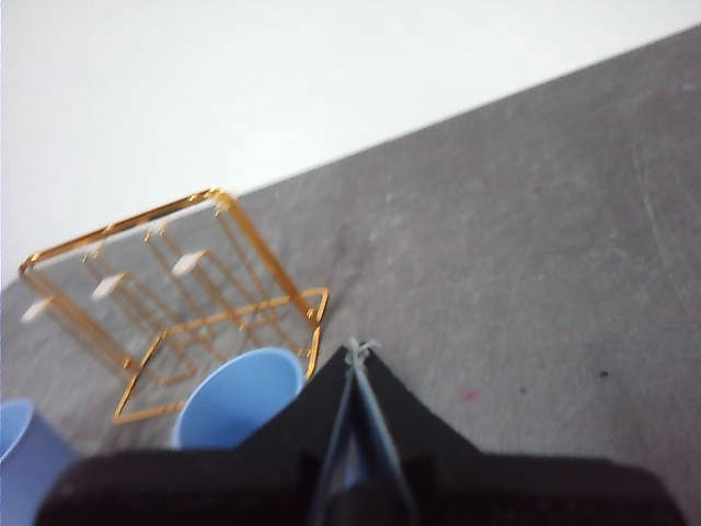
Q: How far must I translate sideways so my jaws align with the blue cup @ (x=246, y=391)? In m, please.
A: 0.075 to the left
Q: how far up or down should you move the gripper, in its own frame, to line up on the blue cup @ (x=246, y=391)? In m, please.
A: 0.129 down
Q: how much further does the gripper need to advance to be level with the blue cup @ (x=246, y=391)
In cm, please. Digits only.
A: 16.2
